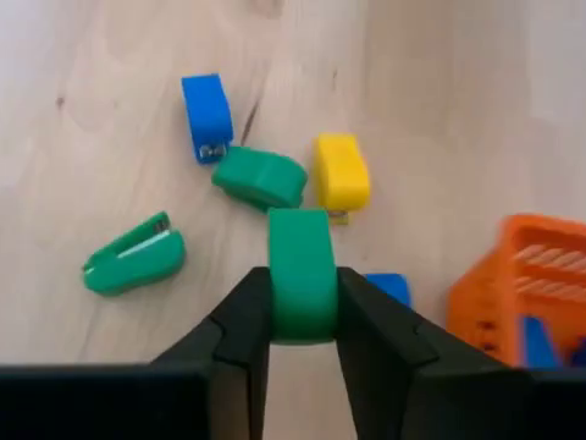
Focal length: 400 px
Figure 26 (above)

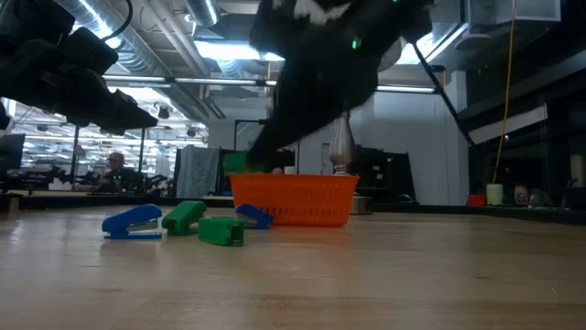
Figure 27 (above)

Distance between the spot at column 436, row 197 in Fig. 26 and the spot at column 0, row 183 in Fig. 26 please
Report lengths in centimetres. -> 19.6 cm
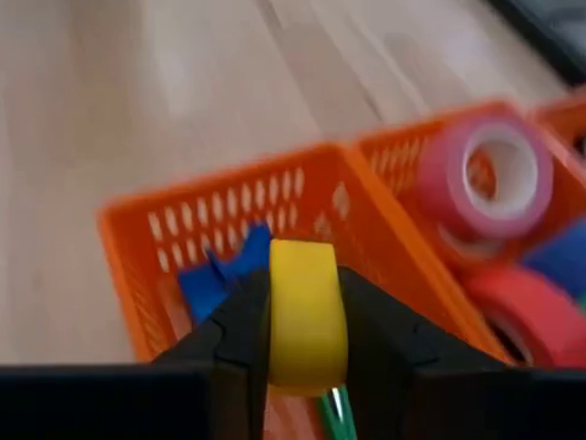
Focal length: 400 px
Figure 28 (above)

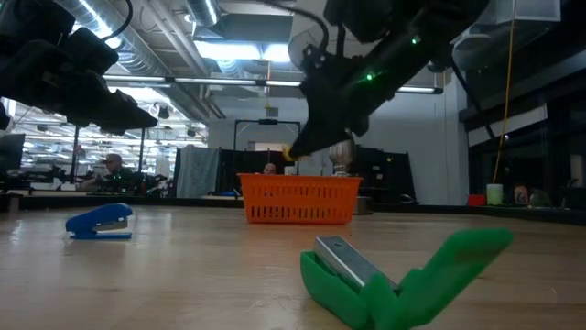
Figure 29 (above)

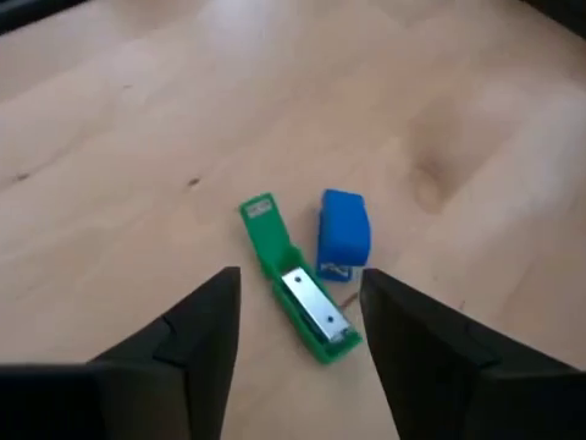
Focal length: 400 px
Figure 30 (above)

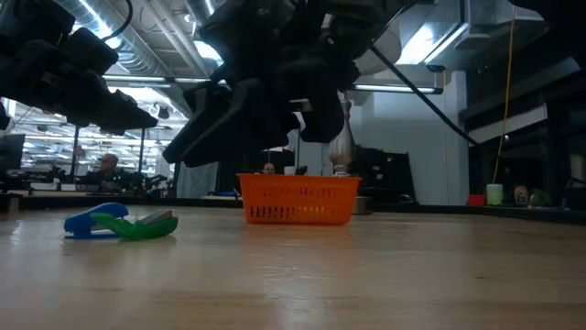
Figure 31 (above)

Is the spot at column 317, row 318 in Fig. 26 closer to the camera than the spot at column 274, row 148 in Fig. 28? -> yep
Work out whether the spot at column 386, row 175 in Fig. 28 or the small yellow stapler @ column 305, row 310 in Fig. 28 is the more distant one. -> the spot at column 386, row 175 in Fig. 28
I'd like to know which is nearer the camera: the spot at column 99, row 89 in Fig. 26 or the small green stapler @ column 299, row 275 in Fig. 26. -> the small green stapler @ column 299, row 275 in Fig. 26
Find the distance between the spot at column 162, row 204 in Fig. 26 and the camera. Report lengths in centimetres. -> 17.0 cm
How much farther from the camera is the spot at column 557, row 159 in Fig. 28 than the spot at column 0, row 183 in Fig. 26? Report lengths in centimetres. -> 4.4 cm
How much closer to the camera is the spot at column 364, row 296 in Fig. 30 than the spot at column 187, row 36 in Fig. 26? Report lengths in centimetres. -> 9.3 cm
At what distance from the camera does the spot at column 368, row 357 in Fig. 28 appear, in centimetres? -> 7.8 cm
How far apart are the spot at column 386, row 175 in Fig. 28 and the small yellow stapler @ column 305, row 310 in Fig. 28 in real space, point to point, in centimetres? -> 14.3 cm
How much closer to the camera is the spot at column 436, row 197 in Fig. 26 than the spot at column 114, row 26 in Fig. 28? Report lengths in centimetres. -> 8.9 cm
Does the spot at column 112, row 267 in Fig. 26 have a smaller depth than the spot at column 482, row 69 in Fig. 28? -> yep
